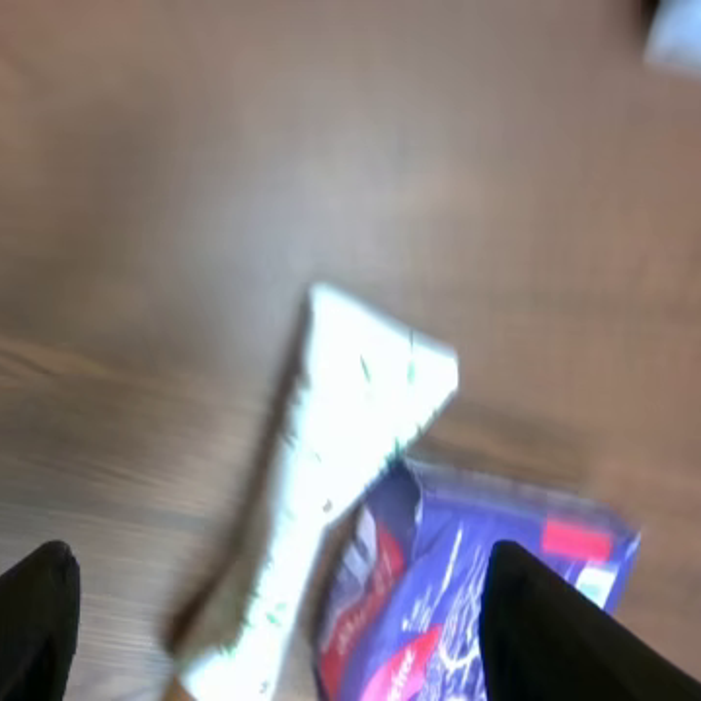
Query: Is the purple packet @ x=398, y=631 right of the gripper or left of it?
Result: Right, that's it.
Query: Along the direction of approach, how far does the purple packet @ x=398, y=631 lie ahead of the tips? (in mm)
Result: Approximately 130 mm.
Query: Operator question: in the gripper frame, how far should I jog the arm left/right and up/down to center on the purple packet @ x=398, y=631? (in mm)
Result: Move the gripper 59 mm to the right and 168 mm down.
